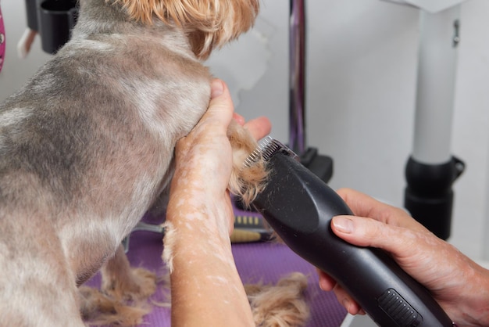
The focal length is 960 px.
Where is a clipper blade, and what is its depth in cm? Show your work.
Pixel: (268, 152)
Opposite edges: (243, 163), (288, 148)
Apparent size = √((288 − 243)² + (163 − 148)²) = 47 px
Actual size ≈ 4.7 cm
Depth = focal length × actual size / apparent size = 960 × 4.7 / 47 = 96.0 cm
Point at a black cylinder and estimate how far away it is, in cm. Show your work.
Pixel: (432, 193)
Opposite edges: (431, 164), (433, 233)
Apparent size = √((433 − 431)² + (233 − 164)²) = 69 px
Actual size ≈ 9.3 cm
Depth = focal length × actual size / apparent size = 960 × 9.3 / 69 = 129.4 cm
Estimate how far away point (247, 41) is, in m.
1.365
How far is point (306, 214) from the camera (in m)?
0.878
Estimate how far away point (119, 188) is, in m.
0.867
